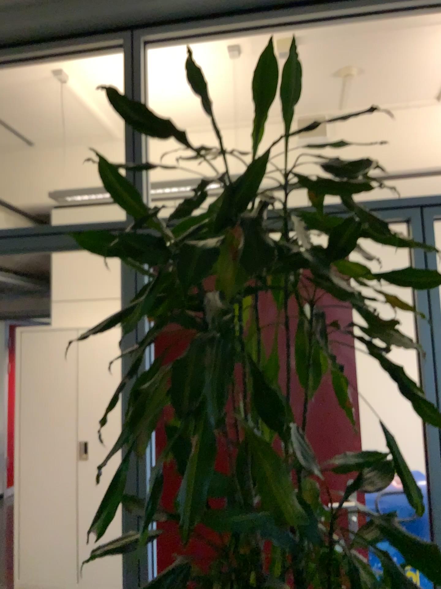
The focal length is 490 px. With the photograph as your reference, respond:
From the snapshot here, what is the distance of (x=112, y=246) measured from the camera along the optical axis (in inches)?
40.9

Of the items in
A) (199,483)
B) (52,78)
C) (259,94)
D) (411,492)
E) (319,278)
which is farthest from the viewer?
(52,78)

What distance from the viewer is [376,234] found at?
1.01 metres

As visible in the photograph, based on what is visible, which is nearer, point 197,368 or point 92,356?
point 197,368

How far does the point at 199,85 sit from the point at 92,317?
310 cm

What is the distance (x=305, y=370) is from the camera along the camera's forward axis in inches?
53.9

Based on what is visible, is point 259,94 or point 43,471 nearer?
point 259,94

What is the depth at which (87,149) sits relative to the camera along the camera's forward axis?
4242 mm

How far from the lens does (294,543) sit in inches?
43.0

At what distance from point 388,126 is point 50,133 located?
2.77 m

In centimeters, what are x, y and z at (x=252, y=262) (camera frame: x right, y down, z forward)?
(6, -5, 89)

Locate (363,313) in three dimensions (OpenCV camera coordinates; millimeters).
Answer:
(266, 46, 917)

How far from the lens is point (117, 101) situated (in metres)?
0.92

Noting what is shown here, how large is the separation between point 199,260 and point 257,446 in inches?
14.9

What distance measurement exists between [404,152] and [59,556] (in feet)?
13.1

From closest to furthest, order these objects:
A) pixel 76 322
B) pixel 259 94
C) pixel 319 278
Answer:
pixel 319 278, pixel 259 94, pixel 76 322

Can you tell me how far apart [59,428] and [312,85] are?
122 inches

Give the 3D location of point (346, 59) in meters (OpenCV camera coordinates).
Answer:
(0.86, -1.54, 3.33)

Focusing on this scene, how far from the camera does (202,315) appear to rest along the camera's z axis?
1.01 meters

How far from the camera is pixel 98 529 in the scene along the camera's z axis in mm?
912

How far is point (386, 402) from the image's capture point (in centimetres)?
370

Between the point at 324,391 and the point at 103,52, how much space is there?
175 cm

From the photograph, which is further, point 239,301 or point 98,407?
point 98,407
